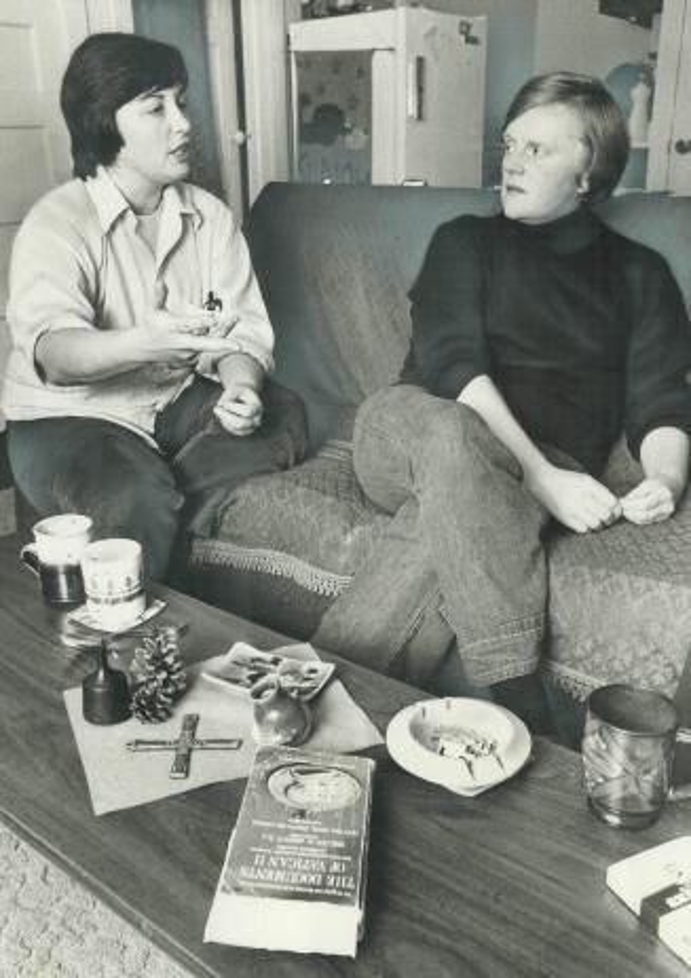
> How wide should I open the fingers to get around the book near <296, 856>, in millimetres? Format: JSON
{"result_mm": 110}
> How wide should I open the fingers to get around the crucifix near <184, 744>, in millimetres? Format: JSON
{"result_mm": 54}
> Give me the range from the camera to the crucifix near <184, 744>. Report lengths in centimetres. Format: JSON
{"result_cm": 128.3}
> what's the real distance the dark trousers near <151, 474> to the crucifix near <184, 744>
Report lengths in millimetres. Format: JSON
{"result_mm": 589}
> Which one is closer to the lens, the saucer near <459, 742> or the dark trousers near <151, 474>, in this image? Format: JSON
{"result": "saucer"}
